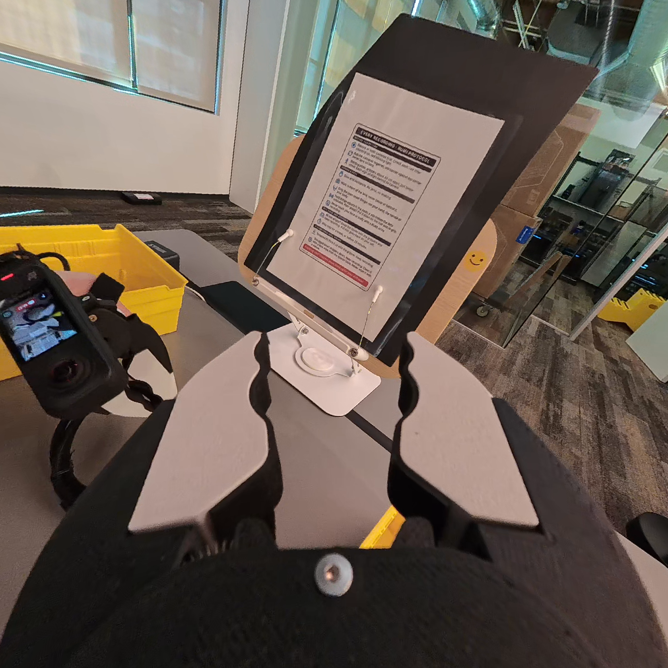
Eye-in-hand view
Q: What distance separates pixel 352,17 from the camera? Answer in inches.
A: Approximately 148.9 inches.
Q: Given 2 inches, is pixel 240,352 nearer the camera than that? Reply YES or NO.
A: NO.
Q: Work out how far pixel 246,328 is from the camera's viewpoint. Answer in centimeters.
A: Roughly 62.3 centimeters.
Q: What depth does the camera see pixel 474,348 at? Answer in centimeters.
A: It's 251.2 centimeters away.
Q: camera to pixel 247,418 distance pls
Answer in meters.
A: 0.084 meters, roughly.
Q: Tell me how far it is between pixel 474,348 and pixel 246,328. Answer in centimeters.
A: It comes to 228.5 centimeters.
